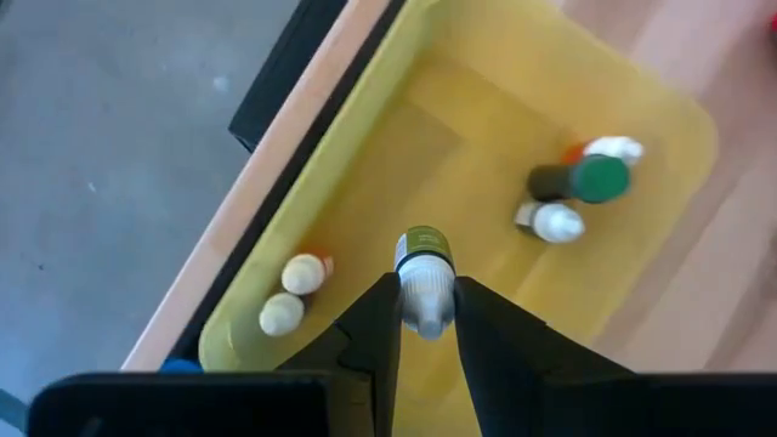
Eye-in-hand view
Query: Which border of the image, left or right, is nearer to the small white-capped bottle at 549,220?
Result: right
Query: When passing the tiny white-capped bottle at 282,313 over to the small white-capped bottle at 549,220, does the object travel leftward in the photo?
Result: no
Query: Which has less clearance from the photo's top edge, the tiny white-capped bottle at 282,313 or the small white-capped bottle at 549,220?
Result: the small white-capped bottle
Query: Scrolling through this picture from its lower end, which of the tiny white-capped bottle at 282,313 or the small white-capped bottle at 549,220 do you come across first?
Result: the tiny white-capped bottle
